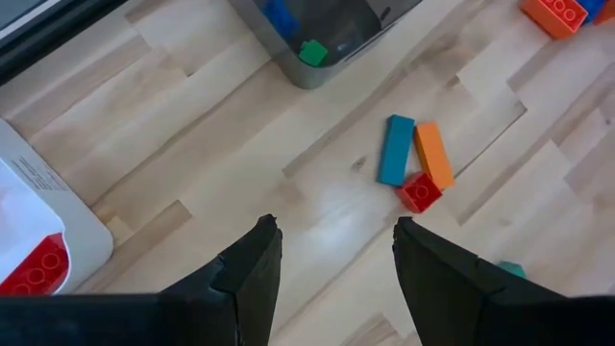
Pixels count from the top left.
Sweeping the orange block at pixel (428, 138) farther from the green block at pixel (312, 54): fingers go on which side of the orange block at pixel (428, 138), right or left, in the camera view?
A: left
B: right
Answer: A
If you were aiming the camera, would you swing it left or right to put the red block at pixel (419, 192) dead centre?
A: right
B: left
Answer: A
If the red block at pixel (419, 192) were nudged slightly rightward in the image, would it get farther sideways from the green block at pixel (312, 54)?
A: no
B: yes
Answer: B
